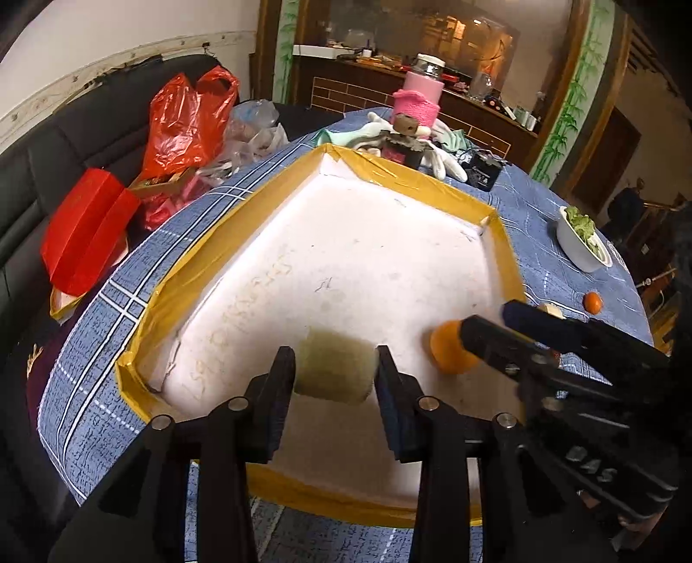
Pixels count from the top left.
The image puts the point at (x=354, y=335) at a depth of 17 cm.
Depth-wise, the point at (x=502, y=107) exceeds the point at (x=246, y=363) by 66 cm.
The depth of the point at (x=351, y=223) is 25 cm.
Of the point at (x=364, y=162) and the point at (x=269, y=121), the one farther from the camera is the point at (x=269, y=121).
